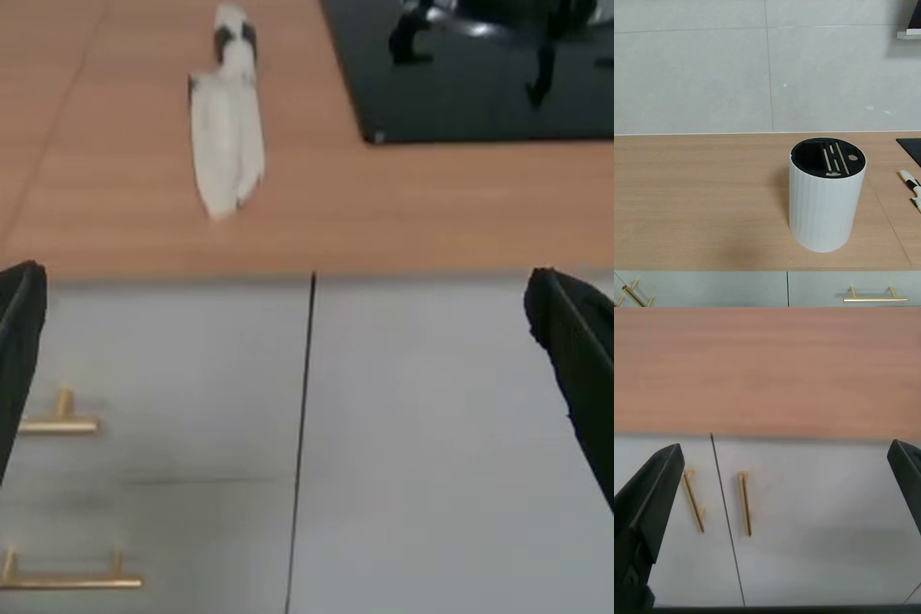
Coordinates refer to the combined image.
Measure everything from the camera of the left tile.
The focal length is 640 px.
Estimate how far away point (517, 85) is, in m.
0.46
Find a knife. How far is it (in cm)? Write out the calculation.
Pixel: (227, 116)
Opposite edges: (191, 113), (259, 109)
Span in the image = sqrt((259 - 191)^2 + (113 - 109)^2) = 68 px
Physical span ≈ 4.3 cm
Distance = focal length * physical span / span in the image = 640 * 4.3 / 68 = 40.5 cm
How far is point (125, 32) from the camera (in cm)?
52.8
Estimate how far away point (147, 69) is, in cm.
47.5
